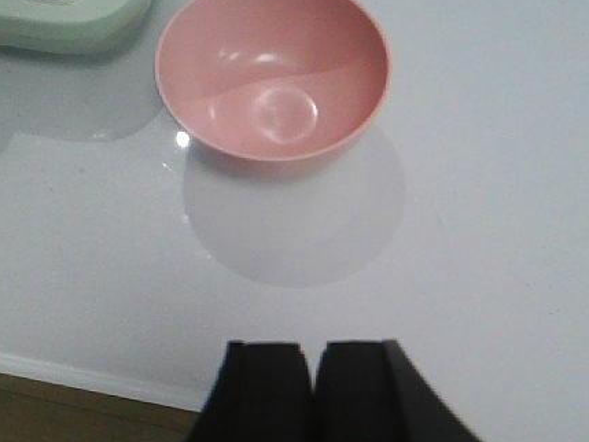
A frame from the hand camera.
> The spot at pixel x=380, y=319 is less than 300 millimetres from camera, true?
No
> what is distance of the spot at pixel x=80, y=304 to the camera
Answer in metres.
It's 0.380 metres away.
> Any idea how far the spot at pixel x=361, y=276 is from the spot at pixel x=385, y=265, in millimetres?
That's roughly 16 millimetres.
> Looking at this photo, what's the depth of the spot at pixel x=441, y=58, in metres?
I'd estimate 0.461 metres.
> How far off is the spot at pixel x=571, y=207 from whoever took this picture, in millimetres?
Close to 413 millimetres.
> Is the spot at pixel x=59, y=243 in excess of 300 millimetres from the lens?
Yes
